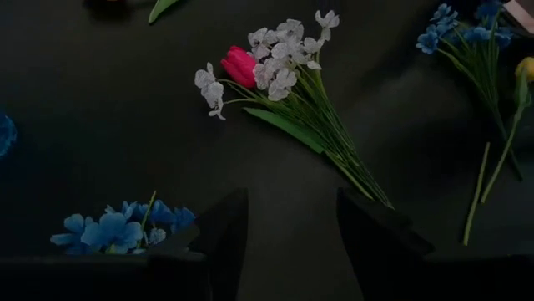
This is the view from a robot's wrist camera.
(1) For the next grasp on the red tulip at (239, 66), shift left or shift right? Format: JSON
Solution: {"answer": "left"}
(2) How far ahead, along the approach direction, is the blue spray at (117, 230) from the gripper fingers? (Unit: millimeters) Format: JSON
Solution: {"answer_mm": 70}
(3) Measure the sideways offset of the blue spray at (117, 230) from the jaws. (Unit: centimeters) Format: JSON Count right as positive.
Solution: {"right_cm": -12.3}
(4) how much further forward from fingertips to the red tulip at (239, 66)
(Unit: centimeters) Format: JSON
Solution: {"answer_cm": 21.1}
